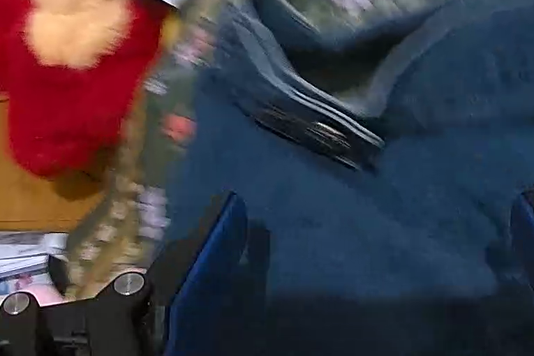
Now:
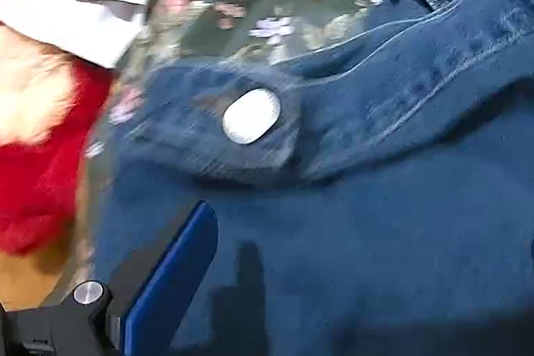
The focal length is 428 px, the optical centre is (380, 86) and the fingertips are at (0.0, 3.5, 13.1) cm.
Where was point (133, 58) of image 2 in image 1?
[204, 2]
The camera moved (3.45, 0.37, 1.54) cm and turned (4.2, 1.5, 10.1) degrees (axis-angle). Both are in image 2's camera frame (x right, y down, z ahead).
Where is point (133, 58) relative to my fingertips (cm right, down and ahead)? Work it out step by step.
Same point in image 1: (204, 2)
Lens distortion: too large to triangulate
Depth by eye ~ 26.5 cm
Right of the camera ~ -17.3 cm
Down from the camera ~ -1.9 cm
From the fingertips = (right, down, depth) - fingertips = (-17.3, -1.9, 26.5) - (0.0, 3.5, 13.1) = (-17.3, -5.4, 13.4) cm
Would the fingertips close on that exact spot? no
